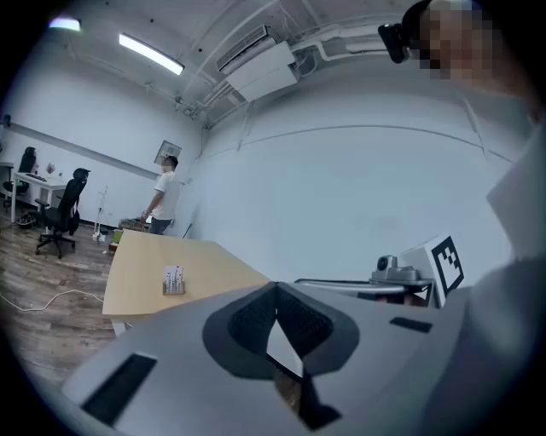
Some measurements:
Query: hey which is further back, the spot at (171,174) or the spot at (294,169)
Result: the spot at (171,174)
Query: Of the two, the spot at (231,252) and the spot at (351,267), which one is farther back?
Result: The spot at (231,252), it's more distant.
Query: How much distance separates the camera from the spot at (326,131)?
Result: I'd estimate 98.9 cm.
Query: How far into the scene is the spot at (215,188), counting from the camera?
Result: Depth: 185.8 cm.
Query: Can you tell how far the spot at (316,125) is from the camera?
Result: 106.4 cm.
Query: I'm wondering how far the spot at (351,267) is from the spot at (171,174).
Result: Estimated: 215.7 cm.
